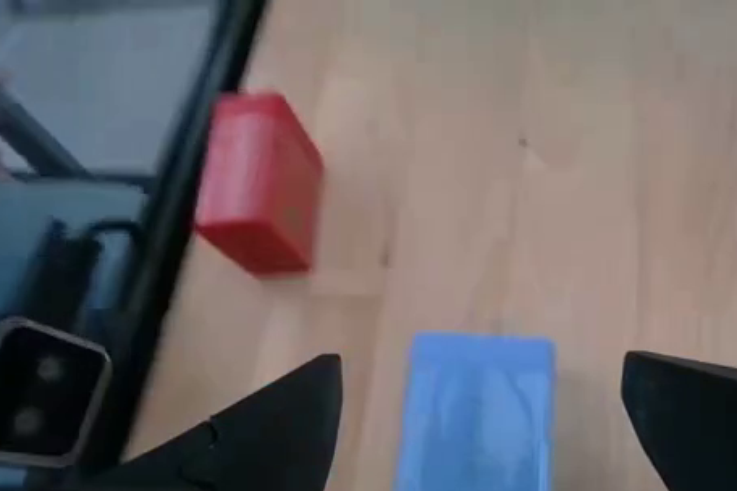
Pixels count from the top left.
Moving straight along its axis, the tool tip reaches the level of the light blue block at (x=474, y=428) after 3.1 cm.
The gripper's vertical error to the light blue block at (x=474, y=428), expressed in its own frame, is 3.5 cm down.
